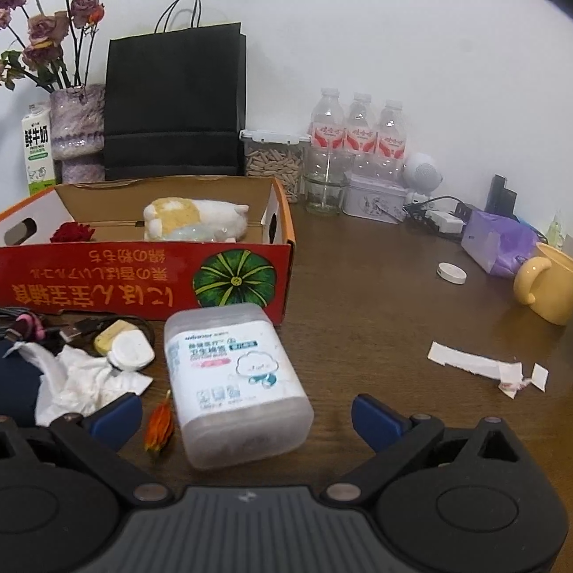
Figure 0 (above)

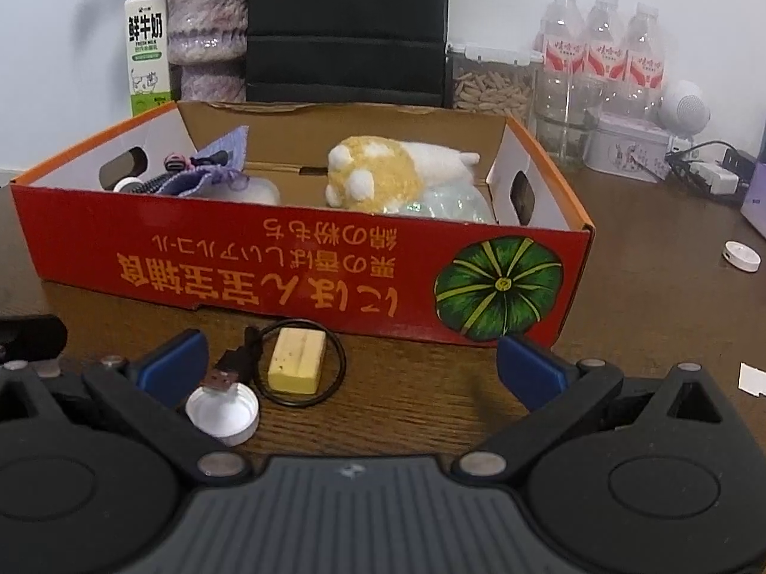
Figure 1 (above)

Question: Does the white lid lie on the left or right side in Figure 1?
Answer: left

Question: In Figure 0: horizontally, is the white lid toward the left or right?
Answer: right

